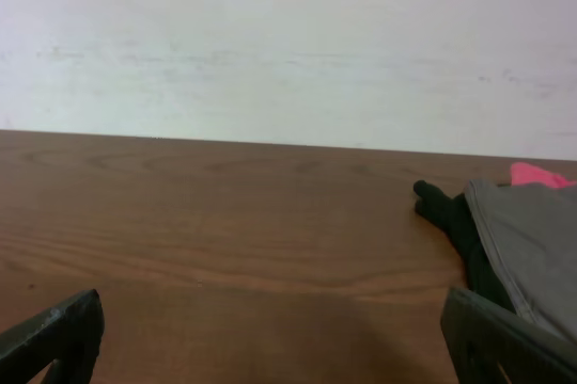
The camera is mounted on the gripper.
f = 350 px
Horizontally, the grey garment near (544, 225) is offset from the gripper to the right.
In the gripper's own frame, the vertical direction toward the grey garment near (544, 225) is down.
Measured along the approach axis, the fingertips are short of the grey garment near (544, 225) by 0.22 metres.
